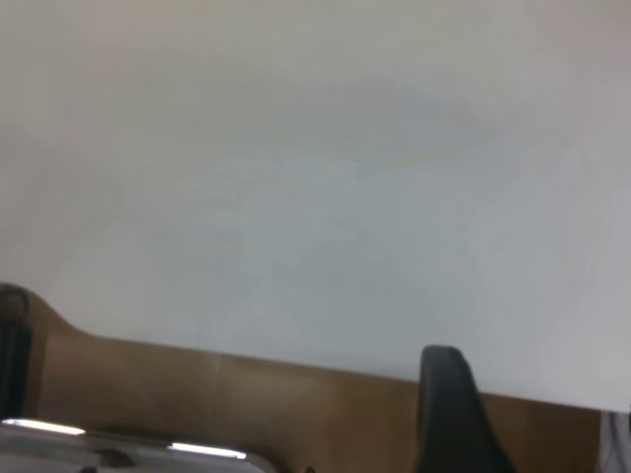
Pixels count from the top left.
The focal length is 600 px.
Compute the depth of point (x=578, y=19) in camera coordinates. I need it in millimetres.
437 millimetres

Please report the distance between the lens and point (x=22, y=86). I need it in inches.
16.5 inches

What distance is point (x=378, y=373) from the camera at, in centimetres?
38.7 centimetres

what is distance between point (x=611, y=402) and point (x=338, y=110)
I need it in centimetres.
26.2 centimetres

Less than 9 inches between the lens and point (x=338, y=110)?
No

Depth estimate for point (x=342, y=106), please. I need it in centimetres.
42.1 centimetres

